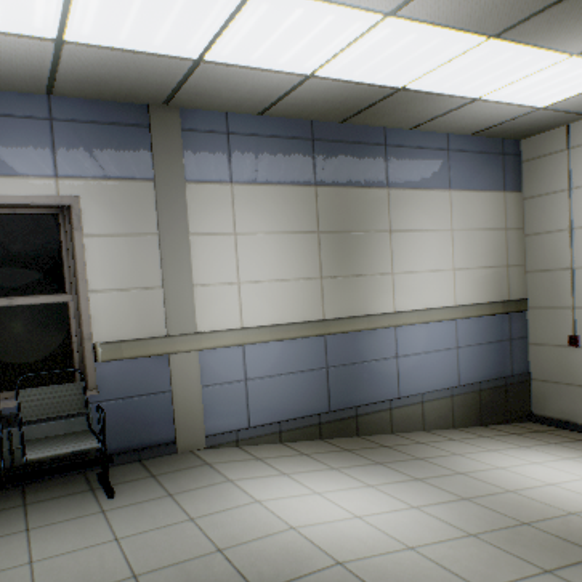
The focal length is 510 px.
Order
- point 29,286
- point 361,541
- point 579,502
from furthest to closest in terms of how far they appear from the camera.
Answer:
1. point 29,286
2. point 579,502
3. point 361,541

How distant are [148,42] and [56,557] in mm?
3437

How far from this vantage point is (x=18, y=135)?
167 inches

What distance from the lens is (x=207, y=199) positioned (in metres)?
5.07

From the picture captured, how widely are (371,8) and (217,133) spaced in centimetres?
206

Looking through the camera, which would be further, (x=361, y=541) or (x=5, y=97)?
(x=5, y=97)

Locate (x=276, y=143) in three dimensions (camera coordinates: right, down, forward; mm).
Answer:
(-174, -1526, 5483)

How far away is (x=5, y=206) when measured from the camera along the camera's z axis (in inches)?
166

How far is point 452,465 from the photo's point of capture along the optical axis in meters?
4.84

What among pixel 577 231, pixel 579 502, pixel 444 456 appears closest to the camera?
pixel 579 502

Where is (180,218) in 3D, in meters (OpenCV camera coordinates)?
(-1.07, -0.68, 4.89)

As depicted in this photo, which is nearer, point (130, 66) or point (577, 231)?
point (130, 66)

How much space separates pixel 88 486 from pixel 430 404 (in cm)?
416

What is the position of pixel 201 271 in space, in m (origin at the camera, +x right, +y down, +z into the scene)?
(-0.90, -0.18, 5.01)

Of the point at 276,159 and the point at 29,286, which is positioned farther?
the point at 276,159

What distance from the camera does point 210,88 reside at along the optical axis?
15.0 feet

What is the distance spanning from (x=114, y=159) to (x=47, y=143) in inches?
22.4

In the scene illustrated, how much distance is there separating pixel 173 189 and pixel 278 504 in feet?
9.77

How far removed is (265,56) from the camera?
13.3ft

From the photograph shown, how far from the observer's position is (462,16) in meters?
3.78

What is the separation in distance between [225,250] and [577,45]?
11.2 feet

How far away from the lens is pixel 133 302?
467 centimetres

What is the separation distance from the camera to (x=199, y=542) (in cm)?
300
